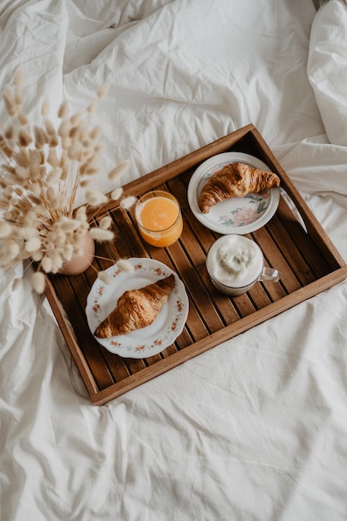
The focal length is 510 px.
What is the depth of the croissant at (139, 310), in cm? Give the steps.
Endpoints: (94, 334), (173, 275)
Actual span ≈ 23.9 cm
Span in the image = sqrt((173 - 94)^2 + (334 - 275)^2) = 99 px
Distance = focal length * actual span / span in the image = 510 * 23.9 / 99 = 123.1 cm
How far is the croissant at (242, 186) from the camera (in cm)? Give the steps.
Endpoints: (197, 204), (277, 176)
Actual span ≈ 21.9 cm
Span in the image = sqrt((277 - 197)^2 + (204 - 176)^2) = 85 px
Distance = focal length * actual span / span in the image = 510 * 21.9 / 85 = 131.4 cm
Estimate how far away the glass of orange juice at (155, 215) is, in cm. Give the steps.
Endpoints: (159, 190), (159, 247)
Actual span ≈ 14.6 cm
Span in the image = 247 - 190 = 57 px
Distance = focal length * actual span / span in the image = 510 * 14.6 / 57 = 130.6 cm
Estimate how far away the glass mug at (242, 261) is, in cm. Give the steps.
Endpoints: (207, 271), (278, 271)
Actual span ≈ 16.8 cm
Span in the image = 278 - 207 = 71 px
Distance = focal length * actual span / span in the image = 510 * 16.8 / 71 = 120.7 cm
